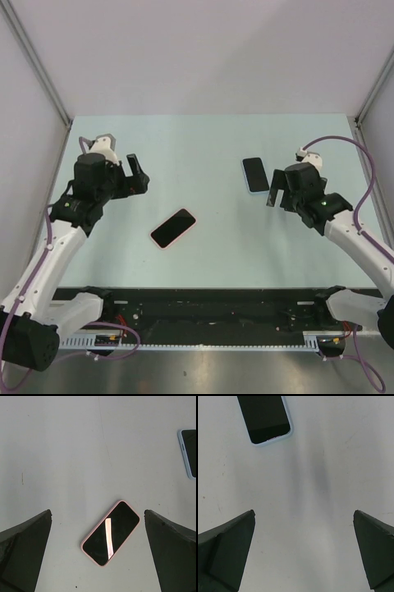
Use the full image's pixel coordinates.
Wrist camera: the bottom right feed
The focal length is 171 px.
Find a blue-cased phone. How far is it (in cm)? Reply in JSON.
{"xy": [263, 413], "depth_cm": 27.6}
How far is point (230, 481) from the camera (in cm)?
29.8
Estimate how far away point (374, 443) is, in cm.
26.6
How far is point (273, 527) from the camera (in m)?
0.29
